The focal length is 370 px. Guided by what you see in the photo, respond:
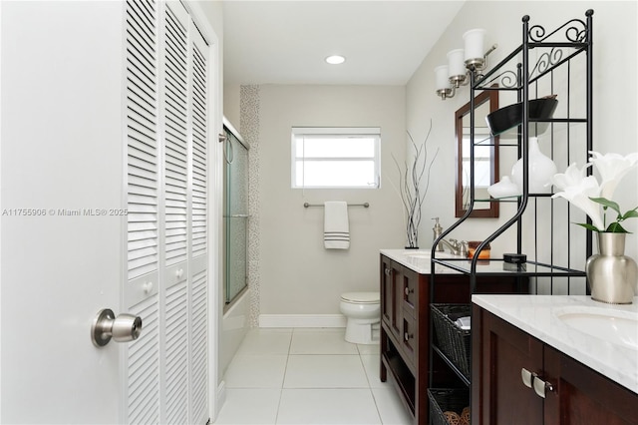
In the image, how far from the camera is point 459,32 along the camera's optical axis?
2.37 meters

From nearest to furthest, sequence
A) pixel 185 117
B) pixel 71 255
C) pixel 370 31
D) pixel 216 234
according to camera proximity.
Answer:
pixel 71 255
pixel 185 117
pixel 216 234
pixel 370 31

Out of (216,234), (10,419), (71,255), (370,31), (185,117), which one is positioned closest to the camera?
(10,419)

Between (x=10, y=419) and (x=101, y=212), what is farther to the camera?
(x=101, y=212)

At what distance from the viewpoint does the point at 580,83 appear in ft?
4.32

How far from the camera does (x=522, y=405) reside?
86cm

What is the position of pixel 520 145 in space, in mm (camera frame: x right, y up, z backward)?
(822, 274, -1517)

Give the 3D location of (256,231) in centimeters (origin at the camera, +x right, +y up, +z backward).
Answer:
(-62, -19, -368)

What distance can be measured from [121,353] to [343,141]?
3044 mm

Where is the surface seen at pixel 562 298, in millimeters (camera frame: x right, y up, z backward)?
(696, -246, -1064)

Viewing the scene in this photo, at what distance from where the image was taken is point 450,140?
2.54 m

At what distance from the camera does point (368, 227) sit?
370 cm

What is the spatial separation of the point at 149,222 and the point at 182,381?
0.73 metres

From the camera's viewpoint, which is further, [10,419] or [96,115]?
[96,115]

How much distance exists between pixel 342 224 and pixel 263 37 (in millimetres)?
1744

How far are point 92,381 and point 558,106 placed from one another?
5.51ft

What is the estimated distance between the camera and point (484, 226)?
2.08 meters

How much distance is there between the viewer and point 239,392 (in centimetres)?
231

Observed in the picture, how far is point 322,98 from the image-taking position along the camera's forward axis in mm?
3682

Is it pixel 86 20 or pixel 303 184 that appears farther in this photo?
pixel 303 184

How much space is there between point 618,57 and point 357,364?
2.36 meters

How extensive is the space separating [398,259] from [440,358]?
0.55 metres

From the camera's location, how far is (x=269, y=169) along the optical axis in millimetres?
3674
